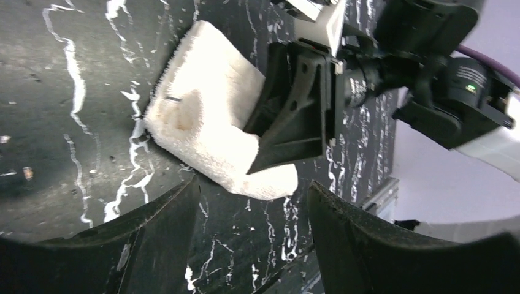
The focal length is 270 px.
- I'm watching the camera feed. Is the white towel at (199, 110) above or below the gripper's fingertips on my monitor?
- Above.
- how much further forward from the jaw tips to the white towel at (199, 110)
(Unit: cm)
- 8.4 centimeters.
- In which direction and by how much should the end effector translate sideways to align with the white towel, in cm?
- Left by 4.4 centimeters.
